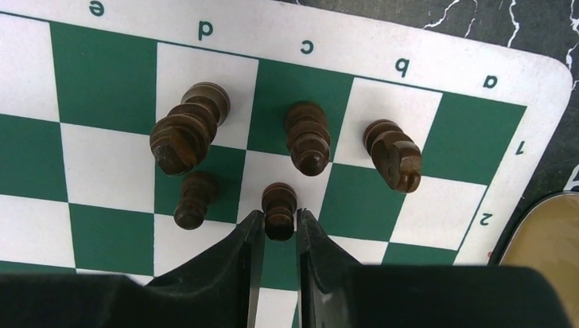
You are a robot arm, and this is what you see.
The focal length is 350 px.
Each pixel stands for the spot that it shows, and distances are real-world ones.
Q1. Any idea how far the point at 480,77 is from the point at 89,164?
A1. About 164 mm.

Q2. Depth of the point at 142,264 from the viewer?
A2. About 166 mm.

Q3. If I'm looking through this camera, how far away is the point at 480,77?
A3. About 136 mm.

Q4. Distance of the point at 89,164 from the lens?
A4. About 145 mm.

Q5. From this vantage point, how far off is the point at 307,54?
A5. About 131 mm.

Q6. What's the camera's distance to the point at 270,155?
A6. About 146 mm.

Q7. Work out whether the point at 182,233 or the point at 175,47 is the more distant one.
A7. The point at 182,233.

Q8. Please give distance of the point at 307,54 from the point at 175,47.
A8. About 49 mm.

